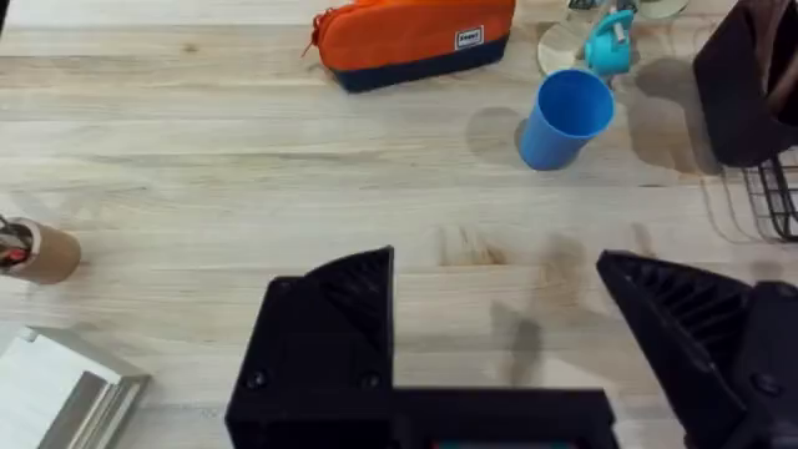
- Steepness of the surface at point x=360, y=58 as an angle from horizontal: 65°
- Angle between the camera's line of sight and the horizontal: 72°
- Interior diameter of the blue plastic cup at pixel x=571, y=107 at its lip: 71 mm
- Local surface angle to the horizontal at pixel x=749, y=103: 84°
